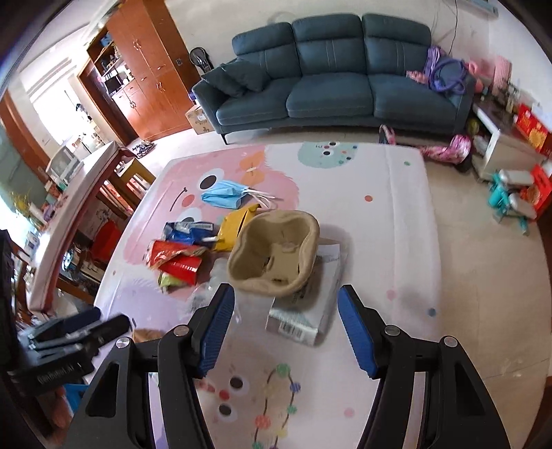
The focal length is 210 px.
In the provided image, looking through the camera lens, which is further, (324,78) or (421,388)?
(324,78)

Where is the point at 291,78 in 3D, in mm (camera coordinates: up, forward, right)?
(1462, 1608, 73)

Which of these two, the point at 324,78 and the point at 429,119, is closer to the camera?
the point at 429,119

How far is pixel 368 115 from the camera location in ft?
4.161

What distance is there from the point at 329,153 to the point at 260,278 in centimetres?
30.0

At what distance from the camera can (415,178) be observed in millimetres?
340

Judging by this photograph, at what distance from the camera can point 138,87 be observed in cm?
188.3

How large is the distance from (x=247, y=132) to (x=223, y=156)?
157.7 cm

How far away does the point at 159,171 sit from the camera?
207.3cm

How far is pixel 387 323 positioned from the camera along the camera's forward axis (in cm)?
23.3

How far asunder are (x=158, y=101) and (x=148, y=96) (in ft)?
0.663

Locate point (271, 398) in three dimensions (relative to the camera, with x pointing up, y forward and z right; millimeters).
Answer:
(-212, 213, -16)

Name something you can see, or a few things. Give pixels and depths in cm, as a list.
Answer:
- cardboard tray (276, 256): 29.3 cm
- grey box (304, 311): 25.2 cm

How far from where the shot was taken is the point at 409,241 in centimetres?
28.2

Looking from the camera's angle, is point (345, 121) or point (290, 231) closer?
point (290, 231)

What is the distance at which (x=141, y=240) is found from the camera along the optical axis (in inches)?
17.19

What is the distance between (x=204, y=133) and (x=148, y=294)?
2.418 metres

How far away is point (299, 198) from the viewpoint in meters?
0.376
